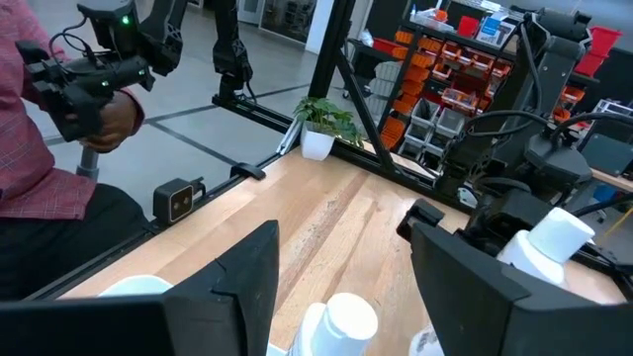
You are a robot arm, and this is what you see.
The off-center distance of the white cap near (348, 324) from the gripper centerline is 0.4 centimeters right.
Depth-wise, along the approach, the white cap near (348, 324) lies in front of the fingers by 2.1 centimeters.
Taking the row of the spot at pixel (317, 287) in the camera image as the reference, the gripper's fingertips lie above it.
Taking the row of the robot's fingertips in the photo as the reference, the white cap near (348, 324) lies below it.
